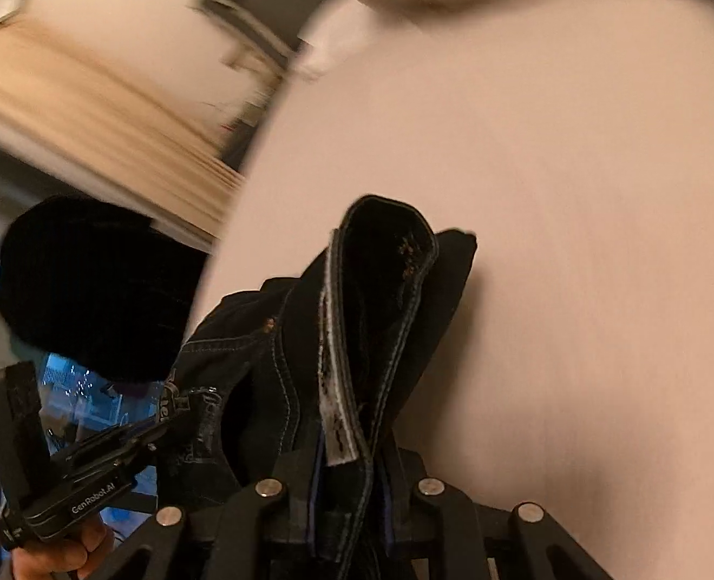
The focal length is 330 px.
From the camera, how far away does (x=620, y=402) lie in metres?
0.120

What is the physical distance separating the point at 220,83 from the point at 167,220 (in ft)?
3.294

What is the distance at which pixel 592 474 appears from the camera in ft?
0.369

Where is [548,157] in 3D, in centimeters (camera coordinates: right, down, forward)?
(14.7, -10.8, 21.7)

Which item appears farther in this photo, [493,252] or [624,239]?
[493,252]

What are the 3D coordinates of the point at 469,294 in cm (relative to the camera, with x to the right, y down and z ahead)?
(7.3, 0.1, 21.1)

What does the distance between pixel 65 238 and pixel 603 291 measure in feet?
4.038

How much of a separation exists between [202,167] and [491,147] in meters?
1.778

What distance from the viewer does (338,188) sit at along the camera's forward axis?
1.282 ft

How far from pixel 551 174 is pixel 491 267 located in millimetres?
91

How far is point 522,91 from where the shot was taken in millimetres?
269

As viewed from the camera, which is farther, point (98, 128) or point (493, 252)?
point (98, 128)

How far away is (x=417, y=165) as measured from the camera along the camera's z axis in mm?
313

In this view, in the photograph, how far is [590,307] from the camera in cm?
15.4

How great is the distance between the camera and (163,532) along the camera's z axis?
53 millimetres

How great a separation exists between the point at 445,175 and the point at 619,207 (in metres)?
0.155

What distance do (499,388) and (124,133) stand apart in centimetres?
194.3

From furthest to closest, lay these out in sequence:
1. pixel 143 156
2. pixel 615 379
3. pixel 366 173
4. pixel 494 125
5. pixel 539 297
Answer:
pixel 143 156 → pixel 366 173 → pixel 494 125 → pixel 539 297 → pixel 615 379

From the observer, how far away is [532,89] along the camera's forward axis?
0.858ft

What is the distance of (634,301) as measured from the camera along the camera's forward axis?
13.6cm

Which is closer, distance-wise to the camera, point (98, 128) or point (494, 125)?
point (494, 125)

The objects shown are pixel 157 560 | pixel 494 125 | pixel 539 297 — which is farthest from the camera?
pixel 494 125

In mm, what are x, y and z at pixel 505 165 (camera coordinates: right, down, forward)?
(119, -104, 240)
